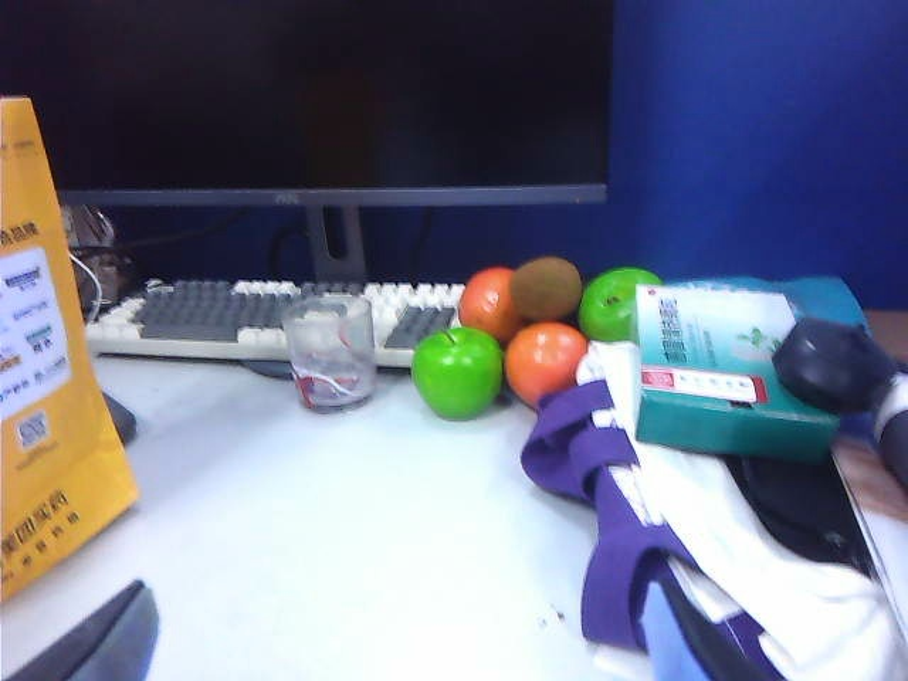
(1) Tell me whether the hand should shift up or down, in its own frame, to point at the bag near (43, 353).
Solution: Down.
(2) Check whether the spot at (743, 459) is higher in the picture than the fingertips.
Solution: Yes.
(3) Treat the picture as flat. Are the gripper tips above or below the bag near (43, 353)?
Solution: Below.
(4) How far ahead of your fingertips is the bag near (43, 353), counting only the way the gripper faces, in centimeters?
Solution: 25.4 centimetres.
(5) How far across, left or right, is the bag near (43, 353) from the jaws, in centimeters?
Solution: 24.4 centimetres left.
